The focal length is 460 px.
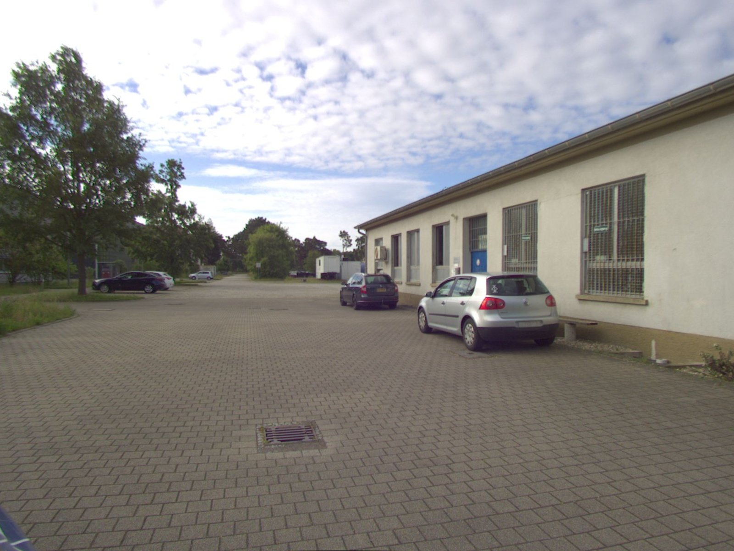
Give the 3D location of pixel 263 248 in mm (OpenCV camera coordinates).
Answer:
(-18036, -4611, 78785)

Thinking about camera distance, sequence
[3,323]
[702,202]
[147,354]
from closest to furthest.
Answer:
1. [702,202]
2. [147,354]
3. [3,323]

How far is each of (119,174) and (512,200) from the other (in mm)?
19530

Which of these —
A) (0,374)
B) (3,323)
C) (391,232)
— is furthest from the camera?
(391,232)

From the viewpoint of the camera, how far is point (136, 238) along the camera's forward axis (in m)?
23.1

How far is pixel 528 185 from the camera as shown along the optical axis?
1199 centimetres

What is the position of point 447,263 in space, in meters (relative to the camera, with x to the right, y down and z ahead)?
(3.49, -0.50, 20.25)

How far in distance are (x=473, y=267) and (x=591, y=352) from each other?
23.5 ft

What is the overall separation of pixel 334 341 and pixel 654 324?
6.21m

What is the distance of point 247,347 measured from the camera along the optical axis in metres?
9.40

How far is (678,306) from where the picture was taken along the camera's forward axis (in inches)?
314

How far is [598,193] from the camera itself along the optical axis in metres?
10.2

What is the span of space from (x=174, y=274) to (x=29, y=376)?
47.0 m

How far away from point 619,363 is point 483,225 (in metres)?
7.57

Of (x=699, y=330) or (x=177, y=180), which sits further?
(x=177, y=180)

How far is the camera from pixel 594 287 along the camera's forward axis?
391 inches

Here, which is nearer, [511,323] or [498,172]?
[511,323]

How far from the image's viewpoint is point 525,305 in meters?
8.51

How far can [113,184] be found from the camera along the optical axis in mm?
21949

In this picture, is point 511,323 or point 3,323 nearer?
point 511,323

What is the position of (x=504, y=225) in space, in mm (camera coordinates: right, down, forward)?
(3883, -1373, 13143)

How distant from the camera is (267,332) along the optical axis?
11.6 m

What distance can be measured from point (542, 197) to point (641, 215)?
83.1 inches
